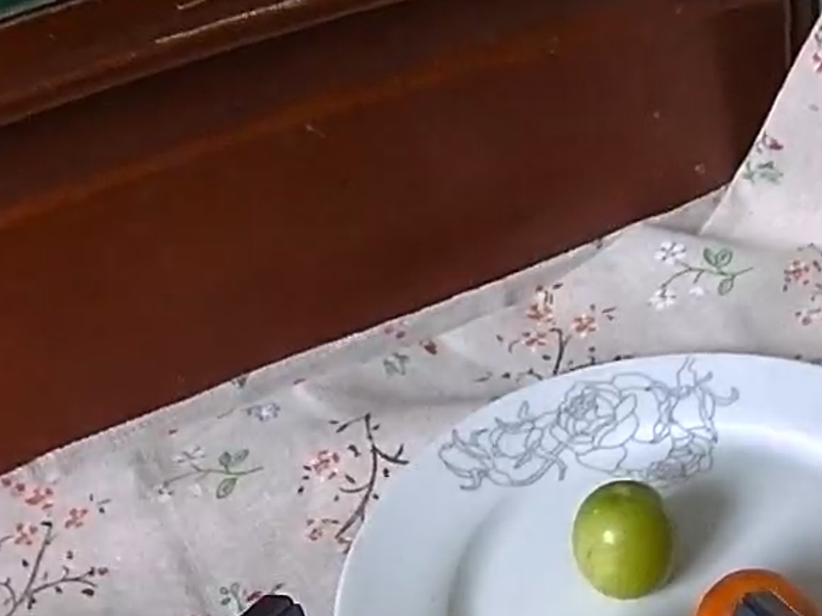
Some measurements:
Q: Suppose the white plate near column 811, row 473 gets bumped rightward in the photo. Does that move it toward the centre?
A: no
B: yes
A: A
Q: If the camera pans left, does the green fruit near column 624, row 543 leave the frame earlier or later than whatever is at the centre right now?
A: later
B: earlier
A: B
